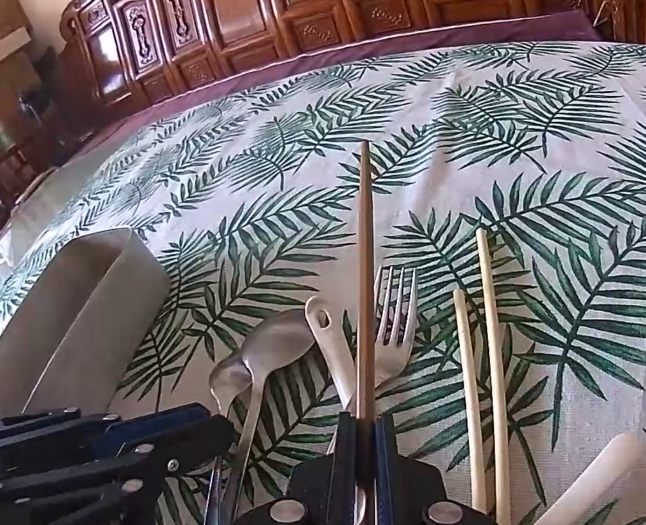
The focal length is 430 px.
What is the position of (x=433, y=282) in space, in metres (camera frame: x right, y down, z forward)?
(0.059, 0.010, 0.225)

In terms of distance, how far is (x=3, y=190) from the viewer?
4.865 ft

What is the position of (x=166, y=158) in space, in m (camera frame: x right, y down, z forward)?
(-0.217, -0.148, 0.560)

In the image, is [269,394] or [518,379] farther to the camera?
[269,394]

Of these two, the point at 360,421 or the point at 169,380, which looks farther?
the point at 169,380

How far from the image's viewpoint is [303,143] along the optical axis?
0.411m

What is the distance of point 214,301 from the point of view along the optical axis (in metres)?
0.283

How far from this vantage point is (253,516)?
7.2 cm

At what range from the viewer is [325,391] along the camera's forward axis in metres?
0.200

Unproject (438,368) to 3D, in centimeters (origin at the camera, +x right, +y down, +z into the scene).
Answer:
(5.2, 4.8, 18.6)

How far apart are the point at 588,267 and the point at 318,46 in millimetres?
1214

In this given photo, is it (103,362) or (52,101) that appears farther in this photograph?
(52,101)

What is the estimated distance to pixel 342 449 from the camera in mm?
98

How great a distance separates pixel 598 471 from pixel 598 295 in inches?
3.61

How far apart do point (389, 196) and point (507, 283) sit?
11.7cm

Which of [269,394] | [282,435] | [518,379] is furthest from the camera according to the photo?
[269,394]

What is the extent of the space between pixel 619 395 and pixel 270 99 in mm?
546

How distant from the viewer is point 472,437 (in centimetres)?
15.3

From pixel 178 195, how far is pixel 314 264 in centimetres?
23.6

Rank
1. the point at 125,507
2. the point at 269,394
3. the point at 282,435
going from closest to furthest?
the point at 125,507
the point at 282,435
the point at 269,394

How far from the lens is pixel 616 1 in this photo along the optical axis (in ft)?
1.903

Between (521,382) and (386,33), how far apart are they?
1.165m

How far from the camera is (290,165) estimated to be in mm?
386
